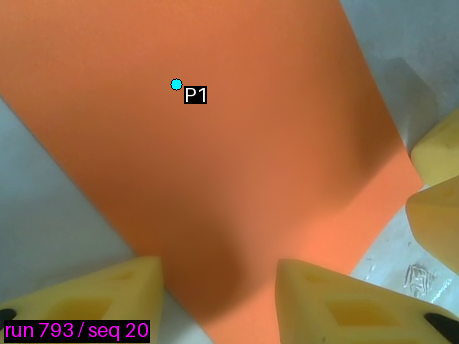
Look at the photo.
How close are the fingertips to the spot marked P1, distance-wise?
50 millimeters
